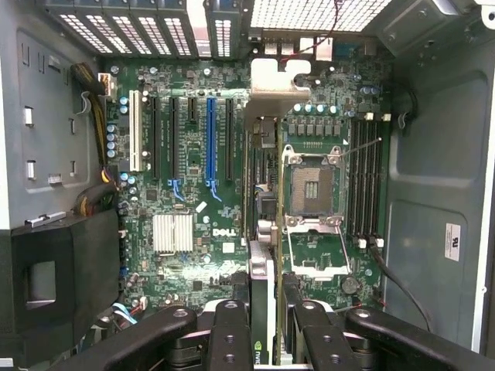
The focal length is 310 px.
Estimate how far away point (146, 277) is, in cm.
34.9
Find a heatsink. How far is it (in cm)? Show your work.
Location: (172, 228)
Opposite edges: (153, 234), (192, 234)
Size in the image = 192 - 153 = 39 px
True size ≈ 4.4 cm
Distance = focal length * true size / size in the image = 310 * 4.4 / 39 = 35.0 cm
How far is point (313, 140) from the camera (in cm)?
34.8
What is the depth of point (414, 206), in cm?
31.0
